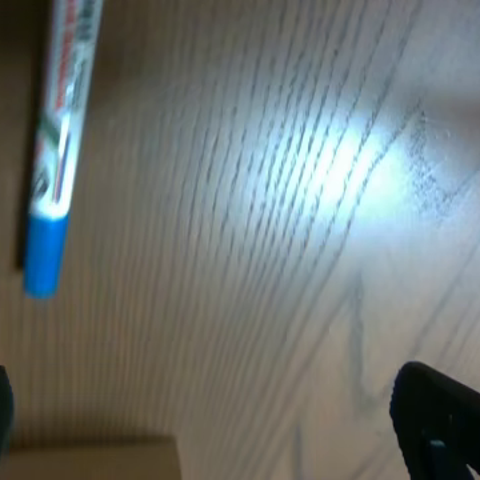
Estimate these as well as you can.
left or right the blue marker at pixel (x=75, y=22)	Left
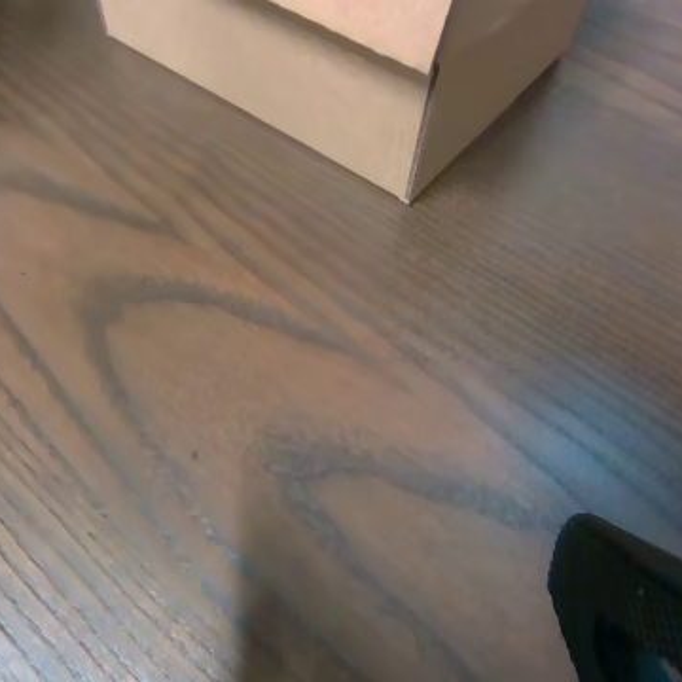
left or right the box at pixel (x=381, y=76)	Right
